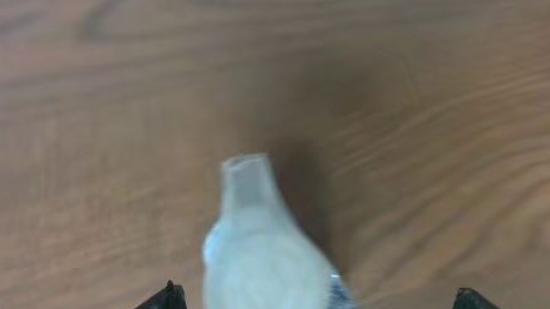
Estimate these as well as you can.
How far is point (197, 11) to point (136, 25) (mm)? Roughly is fine.

49

For this image, determine the depth of point (136, 25). Give it in mm. Roughly is fine.

340

Depth estimate for point (25, 114), please. Give it in mm. Roughly is fine.

324

What is the depth value of point (213, 209) (mm)? Roughly is fine.

289

Point (242, 121) is how far from the camera (mm)? Roughly is fine.

308

How far is point (191, 96) from me, looking through this camera (mm)? Roughly is fine.

317

Please determine how far apart point (213, 209) and point (25, 114) are. Give it in mm. Roughly is fine.

162

